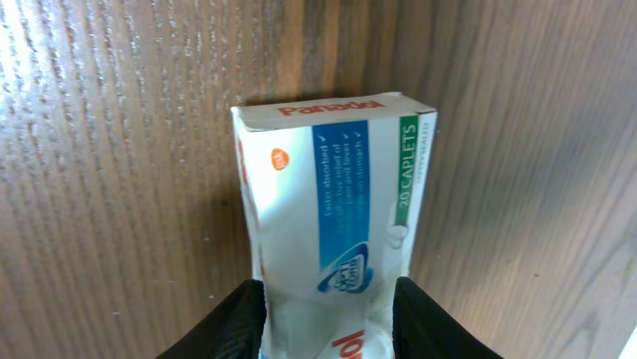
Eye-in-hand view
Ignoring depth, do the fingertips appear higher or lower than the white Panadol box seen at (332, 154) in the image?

lower

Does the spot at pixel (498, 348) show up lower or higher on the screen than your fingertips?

lower

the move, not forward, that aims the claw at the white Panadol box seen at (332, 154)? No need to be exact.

right by 0 centimetres, then up by 4 centimetres

